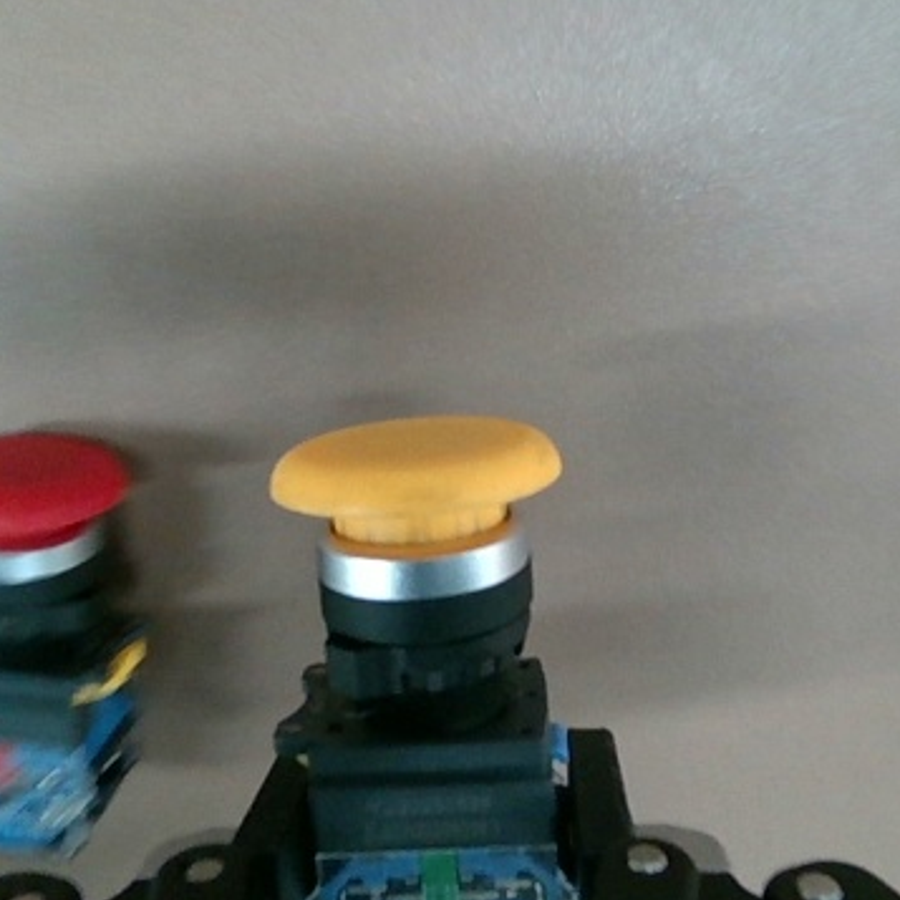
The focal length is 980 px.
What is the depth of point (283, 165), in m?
0.186
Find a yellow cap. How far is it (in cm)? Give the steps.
Position in the image: (414, 482)
Edges: (271, 481), (550, 481)
Size in pixels = 550 - 271 = 279 px
Actual size ~ 3.9 cm
Distance = focal length * actual size / size in pixels = 980 * 3.9 / 279 = 13.7 cm
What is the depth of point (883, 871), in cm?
22.5
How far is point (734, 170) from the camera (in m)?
0.186
